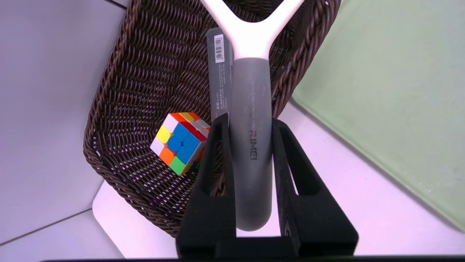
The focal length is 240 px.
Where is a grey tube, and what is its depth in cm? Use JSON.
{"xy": [251, 90], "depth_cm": 12.0}
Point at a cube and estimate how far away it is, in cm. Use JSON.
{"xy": [180, 141], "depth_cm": 28.3}
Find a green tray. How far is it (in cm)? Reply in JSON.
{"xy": [380, 89], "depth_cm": 25.3}
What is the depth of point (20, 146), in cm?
27.7
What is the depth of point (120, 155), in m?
0.32
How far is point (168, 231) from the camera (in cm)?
26.4
